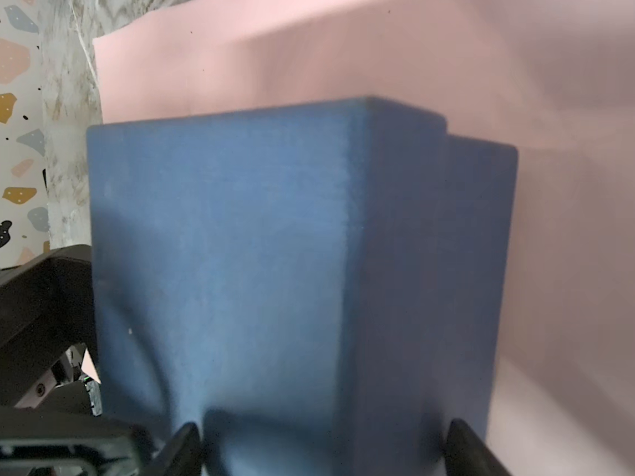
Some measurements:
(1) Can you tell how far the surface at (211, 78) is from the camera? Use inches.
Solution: Approximately 9 inches.
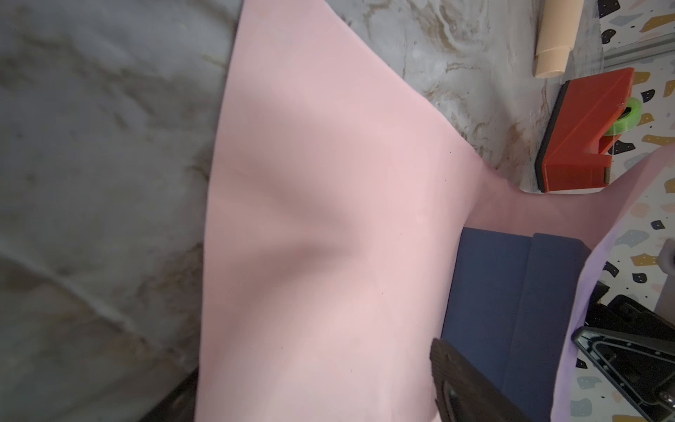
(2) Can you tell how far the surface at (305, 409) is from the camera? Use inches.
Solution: Approximately 5 inches.
